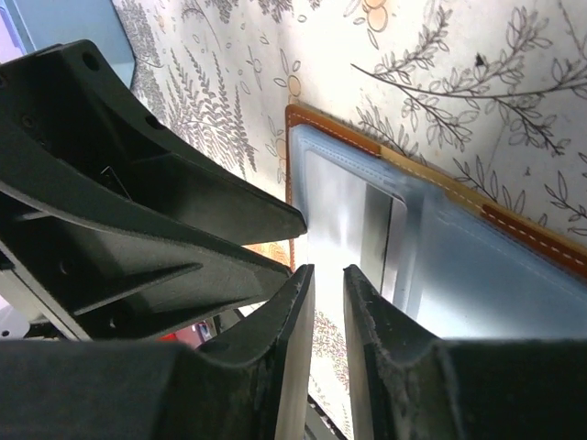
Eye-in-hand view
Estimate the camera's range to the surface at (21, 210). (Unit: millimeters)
Roughly 136 mm.
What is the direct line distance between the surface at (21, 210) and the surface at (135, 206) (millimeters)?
Roughly 34 mm.
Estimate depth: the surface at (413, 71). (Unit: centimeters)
Roughly 11.9 cm.
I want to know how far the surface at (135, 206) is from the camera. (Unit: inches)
Roughly 5.6 in.
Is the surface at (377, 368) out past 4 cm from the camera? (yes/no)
Yes.
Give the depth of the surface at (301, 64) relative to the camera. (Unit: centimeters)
Roughly 16.6 cm.
